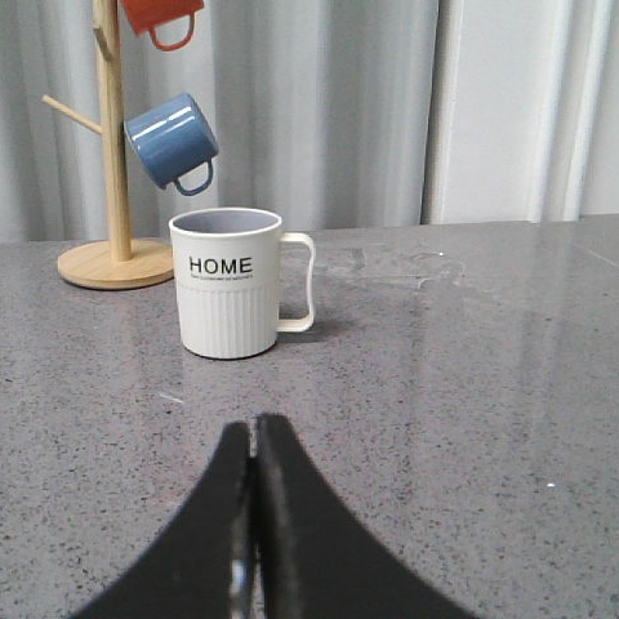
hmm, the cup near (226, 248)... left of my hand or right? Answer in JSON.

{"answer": "left"}

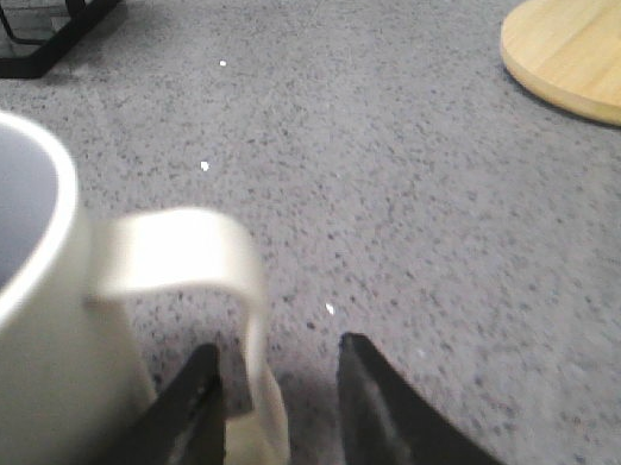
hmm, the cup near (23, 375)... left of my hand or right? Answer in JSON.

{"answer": "left"}

